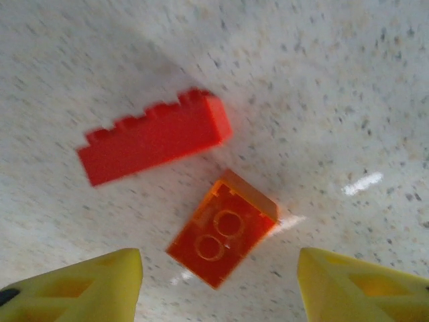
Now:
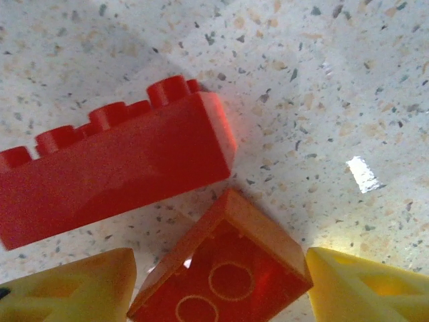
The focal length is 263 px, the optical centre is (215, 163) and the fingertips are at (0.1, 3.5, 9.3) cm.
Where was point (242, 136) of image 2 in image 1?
[236, 125]
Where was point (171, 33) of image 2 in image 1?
[192, 59]
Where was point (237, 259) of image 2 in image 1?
[231, 208]
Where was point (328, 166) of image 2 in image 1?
[293, 147]
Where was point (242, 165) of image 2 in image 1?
[236, 145]
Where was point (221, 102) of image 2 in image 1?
[223, 103]
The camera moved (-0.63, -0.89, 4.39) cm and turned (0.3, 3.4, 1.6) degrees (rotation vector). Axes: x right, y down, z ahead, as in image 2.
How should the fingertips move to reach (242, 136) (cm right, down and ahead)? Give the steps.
Match in image 1: (236, 125)
Lens distortion: small
Without the rotation = (236, 125) rotated by (-0.3, -3.4, -1.6) degrees = (219, 126)
Parallax in x = 219 - 242 = -23 px
Pixels from centre = 219 - 215 = 4 px
Depth = (focal length * move right - pixels from centre * move ahead) / parallax = (263 * (-0.63) - 4 * 4.39) / (-23) = (-165.69 - 17.56) / (-23) = -183.25 / (-23) = 8.0 cm
Right of the camera = (x - centre x) * depth / focal length = (242 - 215) * 8.0 / 263 = 0.8 cm
Down from the camera = (y - centre y) * depth / focal length = (136 - 163) * 8.0 / 263 = -0.8 cm
From the fingertips = (right, down, depth) - fingertips = (0.8, -0.8, 8.0) - (0.1, 3.5, 9.3) = (0.7, -4.3, -1.3) cm
Between the fingers? no
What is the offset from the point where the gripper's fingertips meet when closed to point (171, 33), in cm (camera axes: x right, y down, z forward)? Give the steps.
Match in image 1: (192, 59)
Lens distortion: small
Without the rotation = (192, 59) rotated by (-0.3, -3.4, -1.6) degrees = (173, 61)
Parallax in y = 61 - 33 = 28 px
Pixels from centre = 61 - 163 = -102 px
Depth = (focal length * move down - pixels from centre * move ahead) / parallax = (263 * (-0.89) - (-102) * 4.39) / 28 = (-234.07 - (-447.78)) / 28 = 213.71 / 28 = 7.6 cm
Right of the camera = (x - centre x) * depth / focal length = (171 - 215) * 7.6 / 263 = -1.3 cm
Down from the camera = (y - centre y) * depth / focal length = (33 - 163) * 7.6 / 263 = -3.8 cm
From the fingertips = (right, down, depth) - fingertips = (-1.3, -3.8, 7.6) - (0.1, 3.5, 9.3) = (-1.4, -7.3, -1.7) cm
Between the fingers? no
